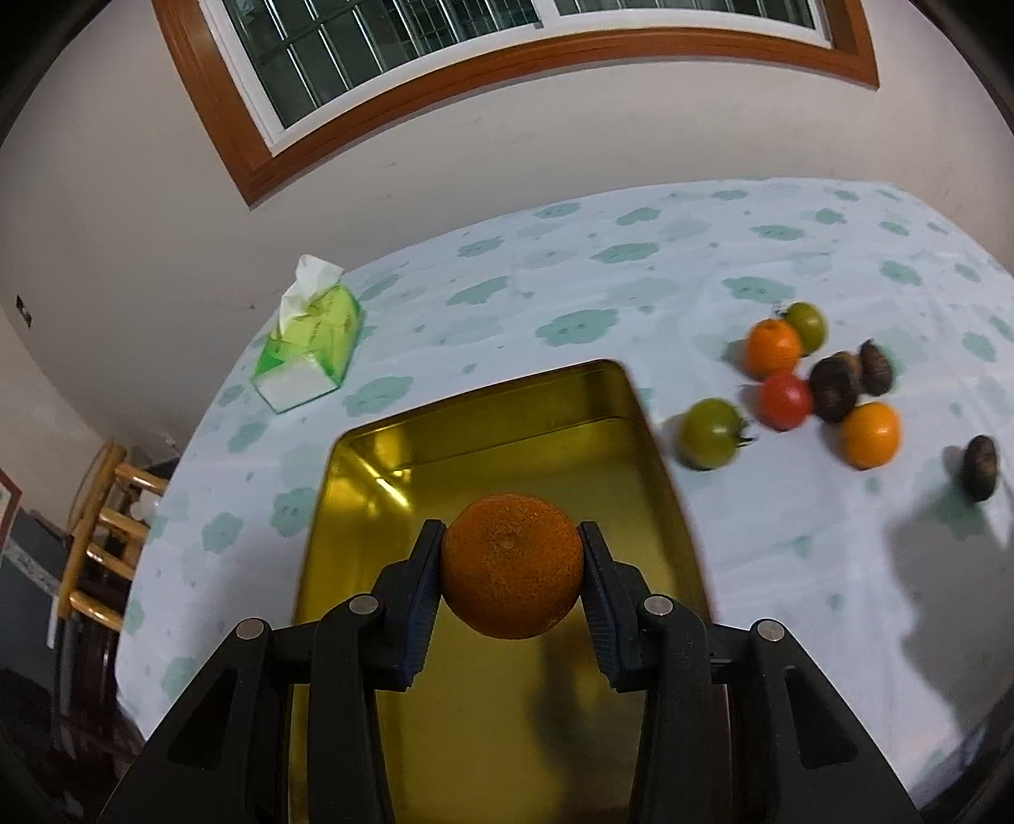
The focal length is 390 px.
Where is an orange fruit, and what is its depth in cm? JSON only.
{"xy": [512, 553], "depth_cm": 9.1}
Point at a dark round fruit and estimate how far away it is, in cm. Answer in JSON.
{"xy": [832, 381], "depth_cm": 16.4}
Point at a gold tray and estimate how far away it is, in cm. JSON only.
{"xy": [505, 731], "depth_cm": 13.7}
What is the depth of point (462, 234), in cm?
52.4
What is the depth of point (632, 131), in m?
0.55
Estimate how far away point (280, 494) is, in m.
0.28
